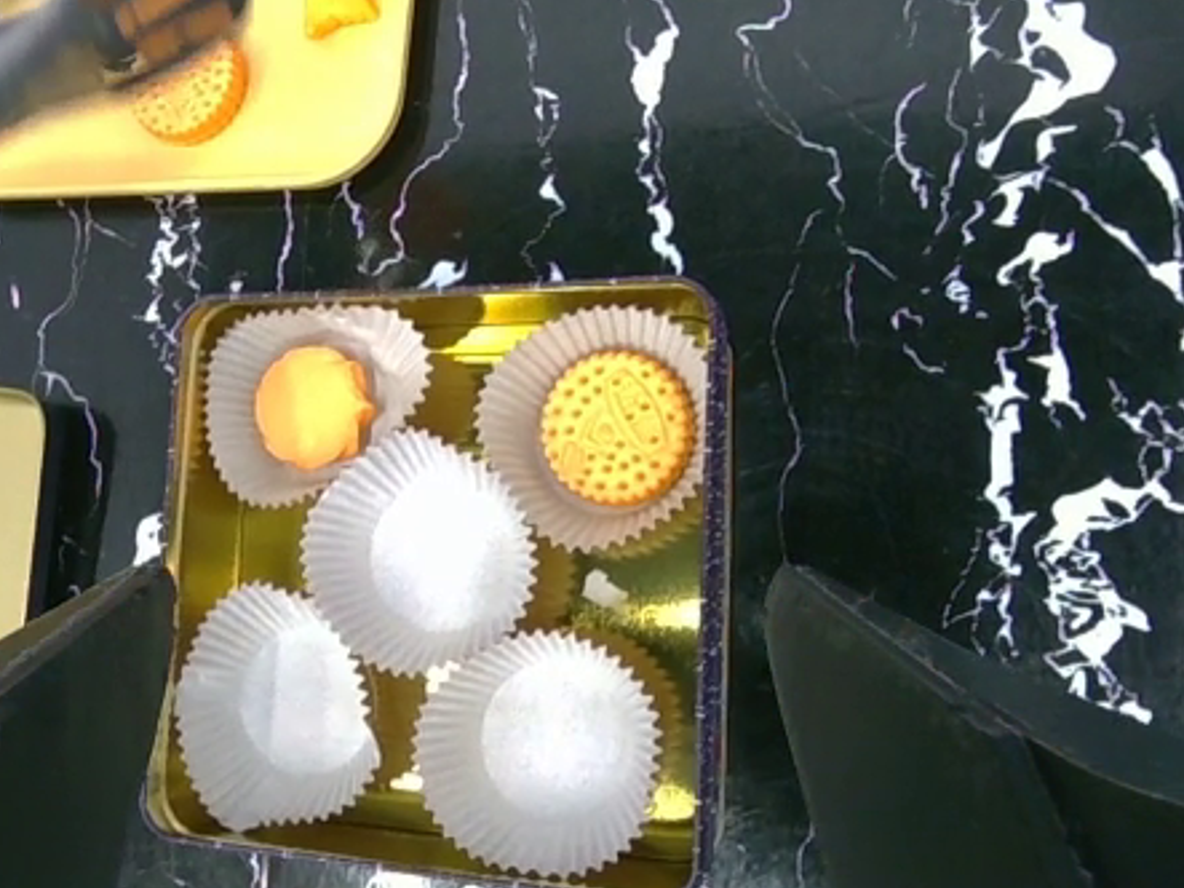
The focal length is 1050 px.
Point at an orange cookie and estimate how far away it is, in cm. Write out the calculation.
Pixel: (314, 405)
Edge pixels: (314, 346), (314, 469)
Apparent size = 469 - 346 = 123 px
Physical size: about 4.1 cm
Depth = focal length * physical size / apparent size = 1050 * 4.1 / 123 = 35.0 cm
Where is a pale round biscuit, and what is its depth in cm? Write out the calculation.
Pixel: (618, 426)
Edge pixels: (617, 351), (617, 506)
Apparent size = 506 - 351 = 155 px
Physical size: about 4.8 cm
Depth = focal length * physical size / apparent size = 1050 * 4.8 / 155 = 32.5 cm
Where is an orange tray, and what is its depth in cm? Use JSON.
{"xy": [314, 105], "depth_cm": 38.9}
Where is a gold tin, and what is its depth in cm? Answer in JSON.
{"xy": [712, 581], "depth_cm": 27.9}
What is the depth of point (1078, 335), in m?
0.305
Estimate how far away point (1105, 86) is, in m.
0.312
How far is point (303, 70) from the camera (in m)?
0.393
